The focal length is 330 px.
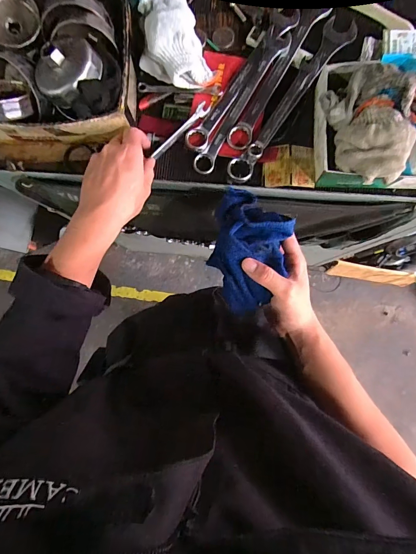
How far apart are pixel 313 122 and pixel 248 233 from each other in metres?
0.208

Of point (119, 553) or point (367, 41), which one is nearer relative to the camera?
point (119, 553)

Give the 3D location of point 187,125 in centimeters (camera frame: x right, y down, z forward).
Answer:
(-2.8, -20.3, 44.5)

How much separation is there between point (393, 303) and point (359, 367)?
306 mm

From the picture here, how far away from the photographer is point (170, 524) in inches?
6.24

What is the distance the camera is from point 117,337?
532 mm

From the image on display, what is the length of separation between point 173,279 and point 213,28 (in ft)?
3.422

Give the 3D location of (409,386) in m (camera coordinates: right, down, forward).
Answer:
(0.848, 0.462, 1.396)

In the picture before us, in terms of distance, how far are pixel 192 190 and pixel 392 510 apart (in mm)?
401

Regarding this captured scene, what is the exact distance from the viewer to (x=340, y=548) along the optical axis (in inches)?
5.44

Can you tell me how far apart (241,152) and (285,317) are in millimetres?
231

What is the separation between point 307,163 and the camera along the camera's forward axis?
0.448 metres

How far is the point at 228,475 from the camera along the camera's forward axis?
21.2 cm

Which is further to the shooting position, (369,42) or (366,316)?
(366,316)

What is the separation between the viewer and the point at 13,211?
3.827 ft

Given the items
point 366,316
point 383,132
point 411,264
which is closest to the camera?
point 383,132

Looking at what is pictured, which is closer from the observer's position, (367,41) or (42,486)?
(42,486)

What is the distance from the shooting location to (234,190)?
17.61 inches

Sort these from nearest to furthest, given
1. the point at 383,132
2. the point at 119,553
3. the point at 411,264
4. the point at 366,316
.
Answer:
the point at 119,553 → the point at 383,132 → the point at 411,264 → the point at 366,316

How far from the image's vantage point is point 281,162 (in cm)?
44.7

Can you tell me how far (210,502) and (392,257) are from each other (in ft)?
3.996

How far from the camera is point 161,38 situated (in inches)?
16.07

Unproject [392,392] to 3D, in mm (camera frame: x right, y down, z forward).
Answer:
(781, 492, 1408)
